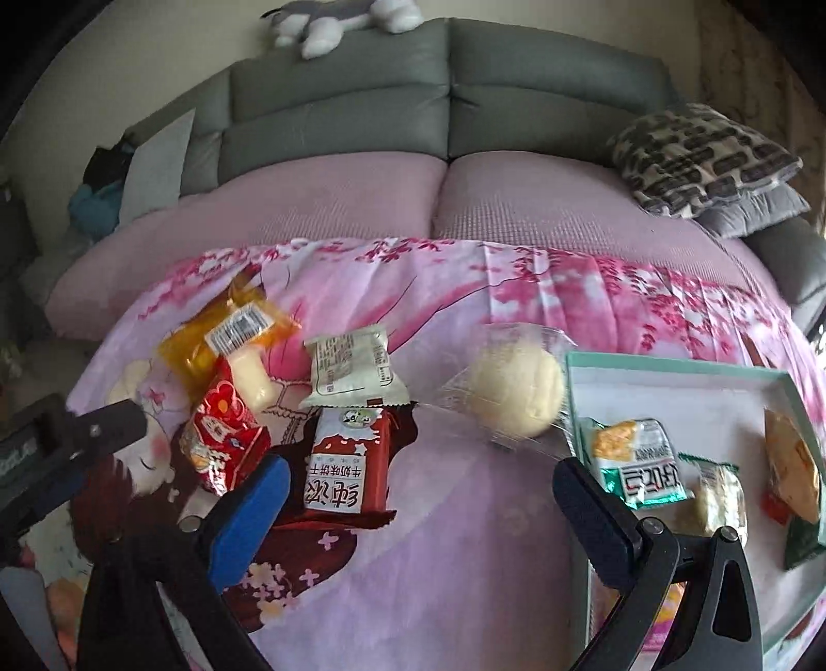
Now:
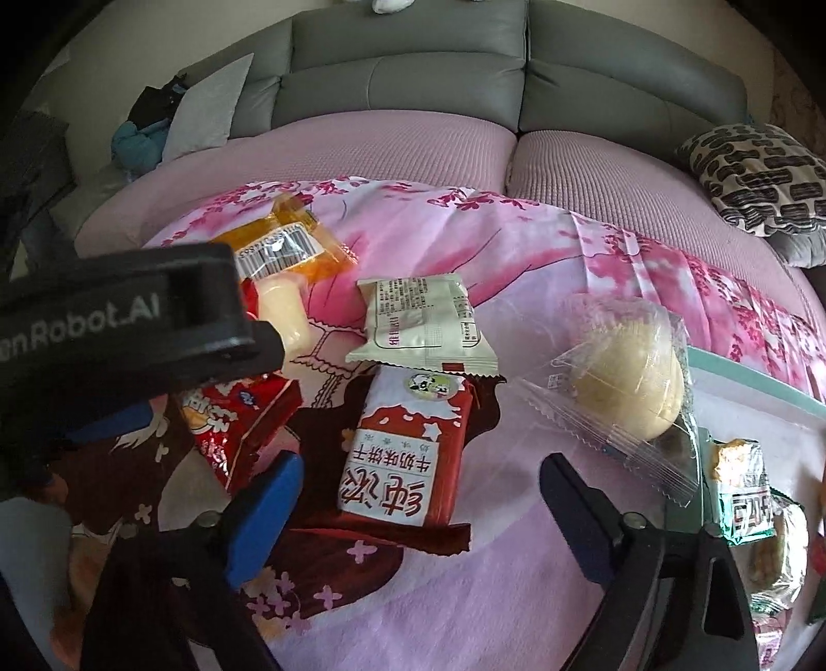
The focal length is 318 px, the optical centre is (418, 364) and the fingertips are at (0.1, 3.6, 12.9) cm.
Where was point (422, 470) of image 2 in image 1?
[356, 476]
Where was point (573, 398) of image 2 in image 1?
[465, 413]
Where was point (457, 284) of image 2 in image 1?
[377, 335]
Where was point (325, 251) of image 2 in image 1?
[275, 322]
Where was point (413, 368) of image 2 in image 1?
[346, 406]
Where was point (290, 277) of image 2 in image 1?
[252, 347]
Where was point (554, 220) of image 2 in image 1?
[467, 255]
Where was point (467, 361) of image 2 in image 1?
[385, 396]
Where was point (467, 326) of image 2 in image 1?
[382, 370]
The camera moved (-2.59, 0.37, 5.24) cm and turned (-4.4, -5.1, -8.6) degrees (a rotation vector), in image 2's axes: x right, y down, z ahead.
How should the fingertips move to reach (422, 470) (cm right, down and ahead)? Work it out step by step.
Same point in image 1: (356, 476)
Lens distortion: too large to triangulate
Estimated depth ~ 10.4 cm
Right of the camera = (x - centre x) * depth / focal length = (422 - 418) * 10.4 / 318 = 0.1 cm
Down from the camera = (y - centre y) * depth / focal length = (470 - 364) * 10.4 / 318 = 3.5 cm
Offset = (right, down, depth) - fingertips = (0.1, 3.5, 10.4) - (0.1, 3.6, 12.9) = (0.0, -0.1, -2.5) cm
Between the fingers? yes
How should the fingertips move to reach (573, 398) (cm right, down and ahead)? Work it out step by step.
Same point in image 1: (465, 413)
Lens distortion: too large to triangulate
Estimated depth ~ 11.7 cm
Right of the camera ~ 6.2 cm
Down from the camera ~ 1.4 cm
Offset = (right, down, depth) - fingertips = (6.2, 1.4, 11.7) - (0.1, 3.6, 12.9) = (6.1, -2.2, -1.2) cm
Between the fingers? no
